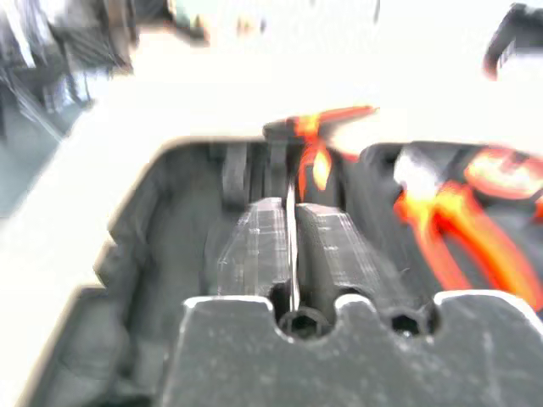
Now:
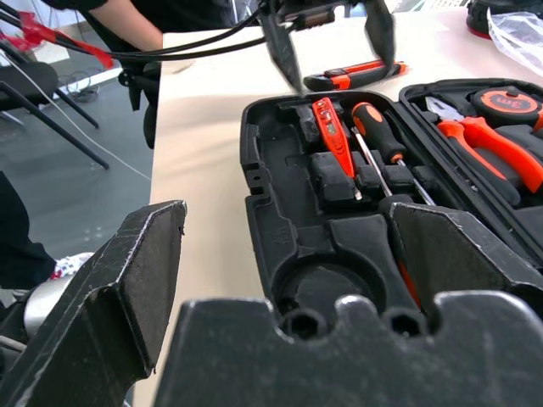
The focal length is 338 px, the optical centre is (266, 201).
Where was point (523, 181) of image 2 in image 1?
hidden
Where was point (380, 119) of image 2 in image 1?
[323, 185]
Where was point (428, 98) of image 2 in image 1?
[400, 159]
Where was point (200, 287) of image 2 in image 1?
out of view
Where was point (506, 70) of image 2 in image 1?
[518, 128]
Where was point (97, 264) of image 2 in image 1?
on the gripper
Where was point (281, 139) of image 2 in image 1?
[200, 194]
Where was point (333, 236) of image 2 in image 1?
hidden
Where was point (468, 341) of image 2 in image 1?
on the gripper
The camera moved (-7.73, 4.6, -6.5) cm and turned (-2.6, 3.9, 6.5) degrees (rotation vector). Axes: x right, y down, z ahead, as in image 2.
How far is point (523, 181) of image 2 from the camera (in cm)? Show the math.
Same point in image 1: hidden, so can't triangulate
Estimated depth ≈ 24.2 cm
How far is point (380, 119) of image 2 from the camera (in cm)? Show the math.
Same point in image 1: (323, 185)
Lens distortion: small
With the camera's turn undone = (323, 185) rotated by (2.6, -3.9, -6.5) degrees = (297, 165)
Parallax in x = 297 − 380 = -83 px
Pixels from centre = 297 − 266 = 31 px
Depth = (focal length × move right − pixels from centre × move ahead) / parallax = (338 × (-7.73) − 31 × (-6.5)) / (-83) = (-2612.74 − (-201.5)) / (-83) = -2411.24 / (-83) = 29.1 cm
